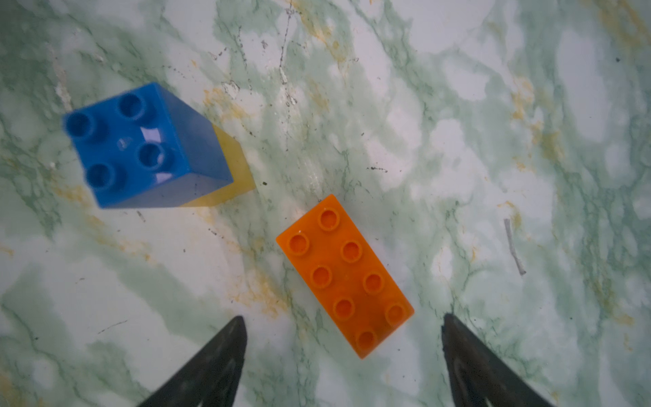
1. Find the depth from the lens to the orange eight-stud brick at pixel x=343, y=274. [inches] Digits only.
4.0
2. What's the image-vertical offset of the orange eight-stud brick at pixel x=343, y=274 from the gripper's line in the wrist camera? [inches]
0.5 up
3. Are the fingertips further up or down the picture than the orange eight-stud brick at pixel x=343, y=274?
down
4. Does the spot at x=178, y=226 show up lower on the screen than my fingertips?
no
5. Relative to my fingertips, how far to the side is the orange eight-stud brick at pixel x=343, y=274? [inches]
0.1 to the left
